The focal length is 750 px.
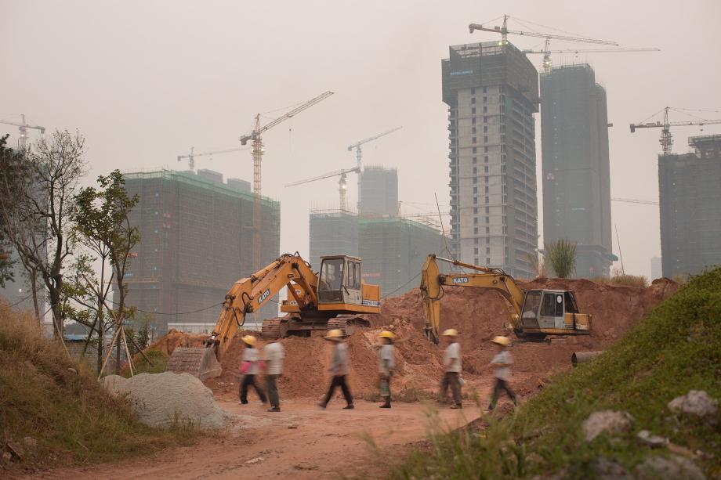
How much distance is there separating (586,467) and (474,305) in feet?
124

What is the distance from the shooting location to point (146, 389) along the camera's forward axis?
610 inches

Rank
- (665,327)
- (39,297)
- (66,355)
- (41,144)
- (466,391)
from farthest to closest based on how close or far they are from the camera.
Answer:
1. (39,297)
2. (41,144)
3. (466,391)
4. (66,355)
5. (665,327)

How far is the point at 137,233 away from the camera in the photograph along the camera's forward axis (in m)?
29.5

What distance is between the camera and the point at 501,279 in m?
34.0

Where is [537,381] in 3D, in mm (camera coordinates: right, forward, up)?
(5352, 22719, -4296)

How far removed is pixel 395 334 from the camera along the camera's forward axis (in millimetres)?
29172

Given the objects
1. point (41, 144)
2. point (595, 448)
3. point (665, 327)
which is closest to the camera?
point (595, 448)

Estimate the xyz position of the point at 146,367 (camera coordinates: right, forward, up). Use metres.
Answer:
(-7.71, 26.98, -4.60)

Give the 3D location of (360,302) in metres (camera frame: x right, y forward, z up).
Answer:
(-0.01, 28.70, -2.40)

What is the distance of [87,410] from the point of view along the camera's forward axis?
13.5 metres

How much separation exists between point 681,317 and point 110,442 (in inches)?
371

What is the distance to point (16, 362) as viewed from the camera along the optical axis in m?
13.6

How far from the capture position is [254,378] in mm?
19422

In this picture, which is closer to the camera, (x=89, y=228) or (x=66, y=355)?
(x=66, y=355)

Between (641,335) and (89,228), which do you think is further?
(89,228)

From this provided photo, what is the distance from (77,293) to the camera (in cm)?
2834

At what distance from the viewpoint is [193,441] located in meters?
14.0

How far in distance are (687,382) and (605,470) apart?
2.60 m

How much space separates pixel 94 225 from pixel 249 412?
39.5ft

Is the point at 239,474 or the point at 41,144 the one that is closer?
the point at 239,474

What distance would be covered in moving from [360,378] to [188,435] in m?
11.2

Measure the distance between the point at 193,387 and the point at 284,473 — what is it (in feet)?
17.6
